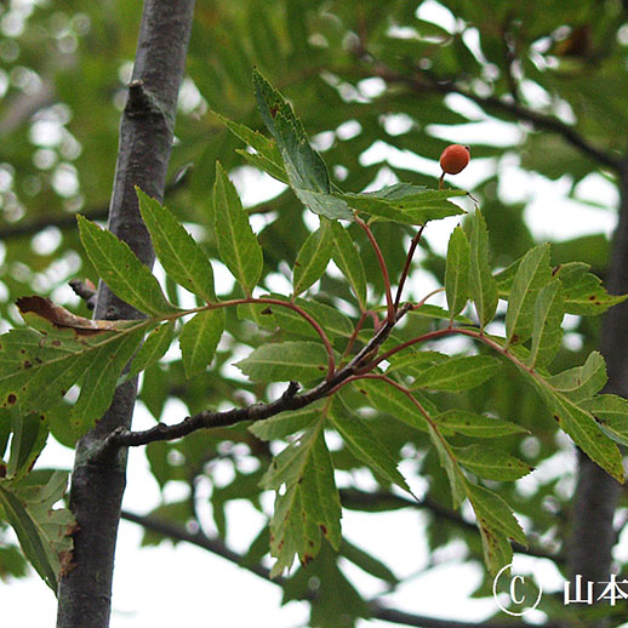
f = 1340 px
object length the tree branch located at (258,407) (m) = 0.096
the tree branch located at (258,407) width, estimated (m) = 0.005
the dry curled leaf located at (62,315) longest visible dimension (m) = 0.029
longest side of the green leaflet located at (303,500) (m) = 0.044
